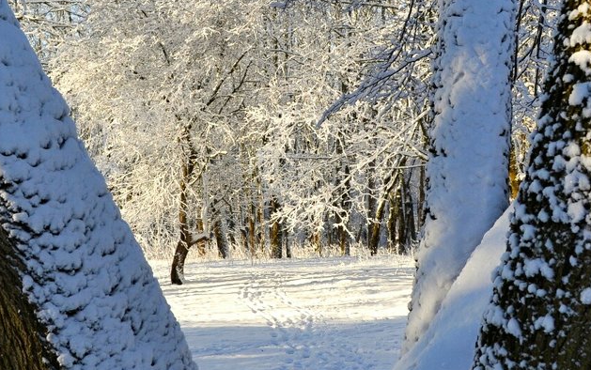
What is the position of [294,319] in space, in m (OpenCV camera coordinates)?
(-0.02, 2.10, 10.37)

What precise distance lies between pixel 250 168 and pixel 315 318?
10.4 metres

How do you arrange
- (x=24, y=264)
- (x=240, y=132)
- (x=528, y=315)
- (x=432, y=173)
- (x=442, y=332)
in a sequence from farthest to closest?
(x=240, y=132)
(x=432, y=173)
(x=442, y=332)
(x=24, y=264)
(x=528, y=315)

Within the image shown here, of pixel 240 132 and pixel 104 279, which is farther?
pixel 240 132

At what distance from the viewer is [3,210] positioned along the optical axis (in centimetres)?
148

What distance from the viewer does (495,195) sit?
2.71m

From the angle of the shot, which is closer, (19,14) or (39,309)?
(39,309)

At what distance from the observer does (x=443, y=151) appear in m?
2.85

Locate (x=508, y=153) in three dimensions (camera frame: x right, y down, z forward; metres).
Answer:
(0.88, -0.12, 2.85)

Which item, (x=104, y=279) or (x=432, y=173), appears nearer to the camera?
(x=104, y=279)

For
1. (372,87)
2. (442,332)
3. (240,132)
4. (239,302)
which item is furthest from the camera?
(240,132)

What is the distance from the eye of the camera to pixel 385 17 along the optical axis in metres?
13.1

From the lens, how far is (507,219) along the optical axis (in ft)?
7.63

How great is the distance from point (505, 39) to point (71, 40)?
47.3 feet

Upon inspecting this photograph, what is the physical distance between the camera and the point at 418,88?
27.1 ft

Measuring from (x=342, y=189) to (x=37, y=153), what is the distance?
12.2m

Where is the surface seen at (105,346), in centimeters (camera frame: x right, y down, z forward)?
(-45, 39, 157)

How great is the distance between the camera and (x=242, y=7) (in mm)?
15371

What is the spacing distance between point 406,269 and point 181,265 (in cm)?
506

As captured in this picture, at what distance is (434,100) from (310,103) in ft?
38.1

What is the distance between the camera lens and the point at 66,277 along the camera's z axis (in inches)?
59.9

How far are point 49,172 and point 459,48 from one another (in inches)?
75.1

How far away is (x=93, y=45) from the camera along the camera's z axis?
1558 centimetres
